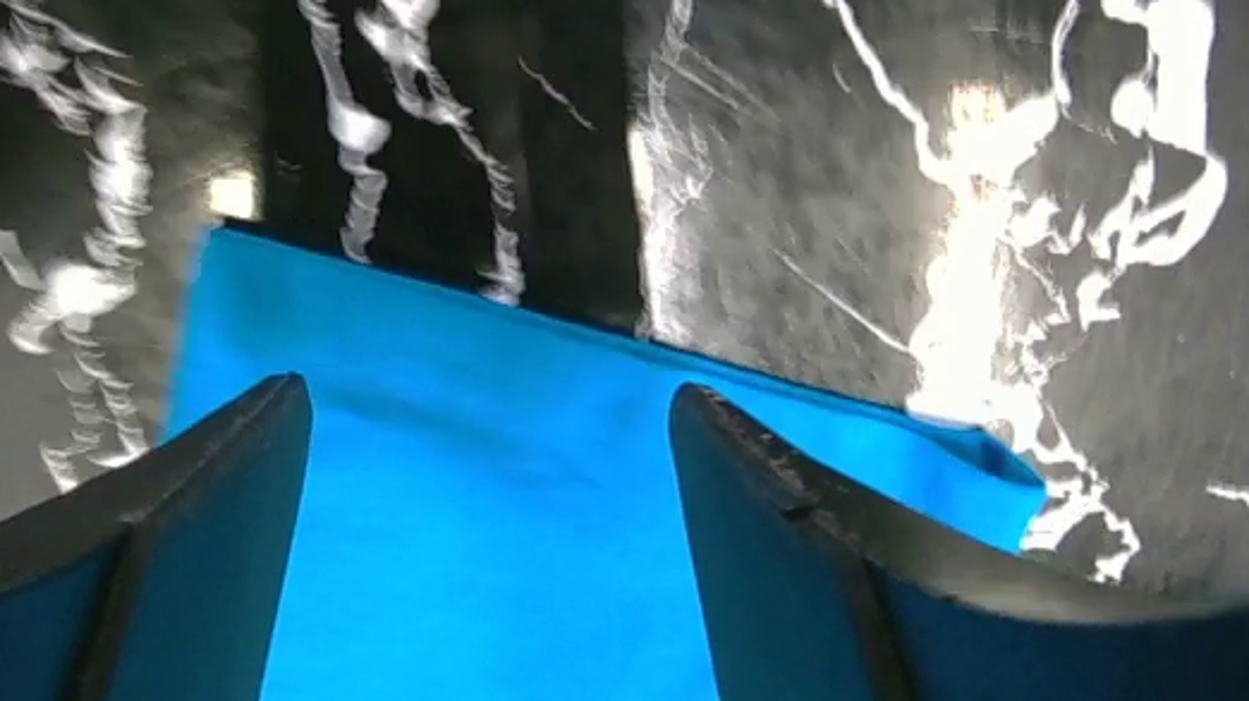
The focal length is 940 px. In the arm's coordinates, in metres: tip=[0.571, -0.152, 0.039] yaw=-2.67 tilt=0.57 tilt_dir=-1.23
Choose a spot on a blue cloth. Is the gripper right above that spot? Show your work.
Blue cloth: at (489, 675)
Going straight down, the gripper lands at: (482, 360)
Offset right in the picture ≈ 0.003 m
Offset up in the picture ≈ -0.070 m
Picture right, in the arm's axes = (cos(yaw), sin(yaw)) = (cos(-2.67), sin(-2.67)) = (-0.891, -0.454)
Picture up, in the arm's axes = (-sin(yaw), cos(yaw)) = (0.454, -0.891)
Move = offset right × picture right + offset up × picture up = 0.003 × (-0.891, -0.454) + (-0.070) × (0.454, -0.891) = (-0.034, 0.061) m
New position = tip + move = (0.571, -0.152) + (-0.034, 0.061) = (0.537, -0.091) m
Length of the move = √((-0.034)² + 0.061²) = 0.070 m
Lined up (within 0.02 m)? 0.070 ≥ 0.02, so no
